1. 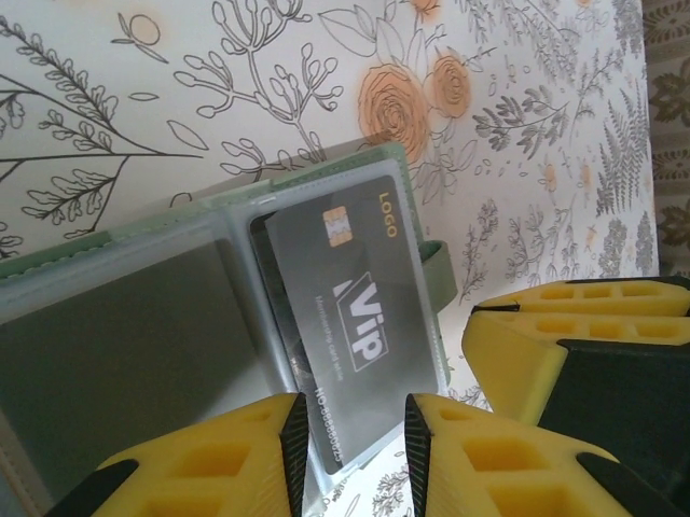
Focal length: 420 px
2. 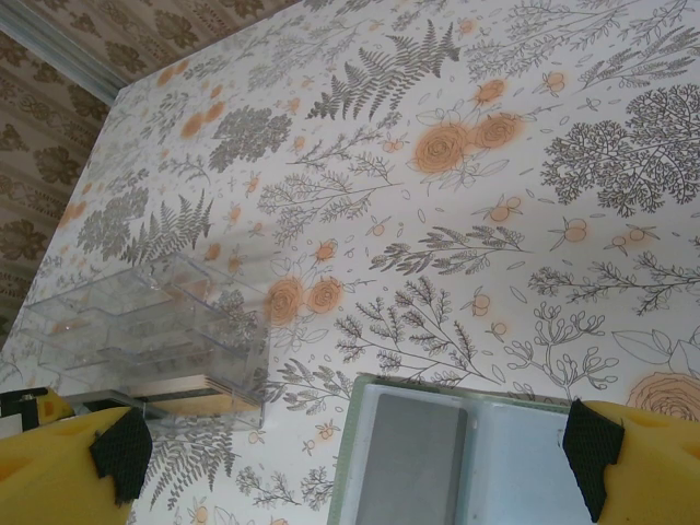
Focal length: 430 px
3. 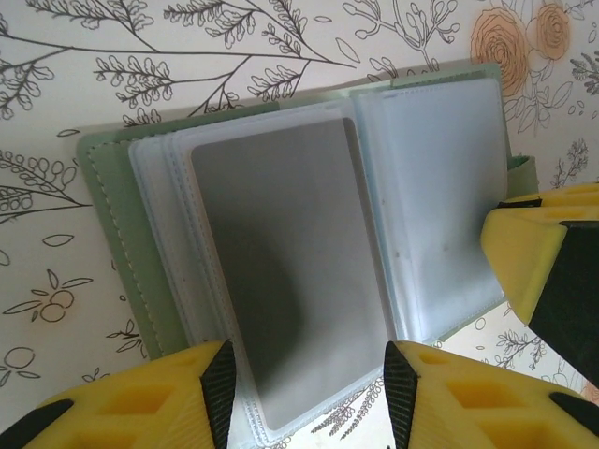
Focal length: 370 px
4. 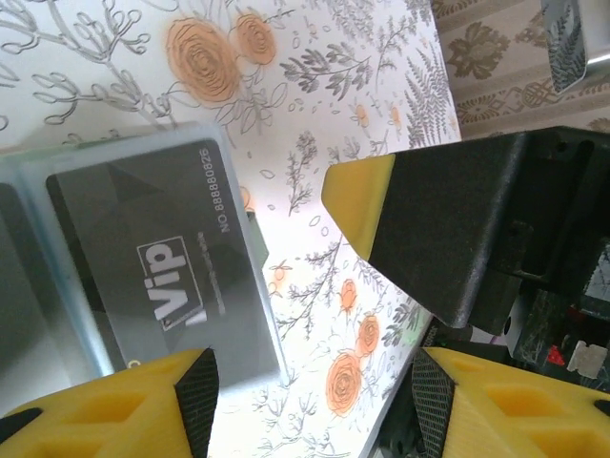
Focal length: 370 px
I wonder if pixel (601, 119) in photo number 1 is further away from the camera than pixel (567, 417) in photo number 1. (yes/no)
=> yes
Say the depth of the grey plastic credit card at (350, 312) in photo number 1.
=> Looks like 13 cm.
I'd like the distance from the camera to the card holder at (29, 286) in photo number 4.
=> Somewhere near 11 cm.
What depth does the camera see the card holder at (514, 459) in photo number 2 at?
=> Roughly 21 cm from the viewpoint.
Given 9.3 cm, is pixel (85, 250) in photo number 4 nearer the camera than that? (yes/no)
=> no
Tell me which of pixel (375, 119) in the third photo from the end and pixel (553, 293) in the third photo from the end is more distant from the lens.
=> Pixel (375, 119) in the third photo from the end is deeper.
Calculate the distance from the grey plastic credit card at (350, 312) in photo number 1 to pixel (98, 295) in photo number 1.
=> 7 cm or so.
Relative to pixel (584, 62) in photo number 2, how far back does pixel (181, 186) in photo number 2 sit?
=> Pixel (181, 186) in photo number 2 is farther by 22 cm.
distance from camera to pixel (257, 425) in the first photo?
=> 7 cm.
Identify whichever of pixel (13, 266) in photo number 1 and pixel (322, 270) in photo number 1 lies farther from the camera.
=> pixel (322, 270) in photo number 1
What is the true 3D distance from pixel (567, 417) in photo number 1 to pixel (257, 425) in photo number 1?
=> Roughly 8 cm in a straight line.
